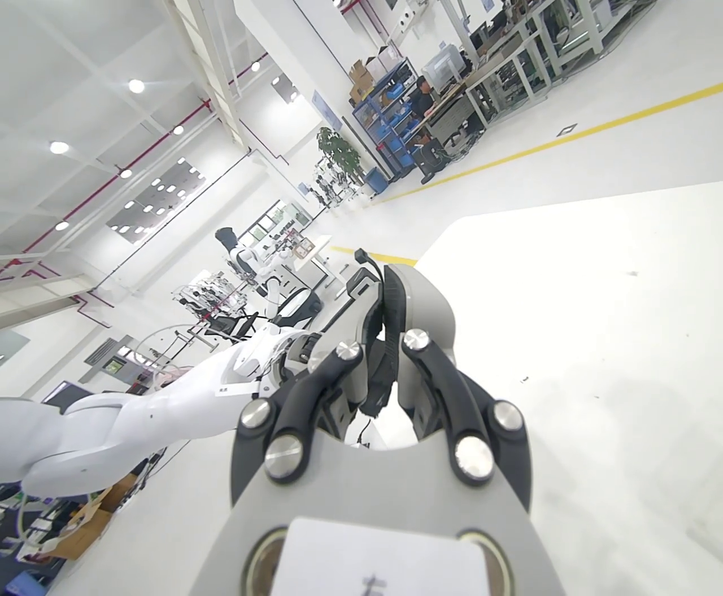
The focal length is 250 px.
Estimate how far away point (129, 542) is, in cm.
226.0
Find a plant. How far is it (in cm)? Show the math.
Location: (339, 147)
Opposite edges: (318, 131), (364, 175)
Apparent size = √((364 - 318)² + (175 - 131)²) = 64 px
Actual size ≈ 118.7 cm
Depth = focal length · actual size / apparent size = 250 · 118.7 / 64 = 463.7 cm
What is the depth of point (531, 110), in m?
2.932
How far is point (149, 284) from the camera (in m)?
5.513
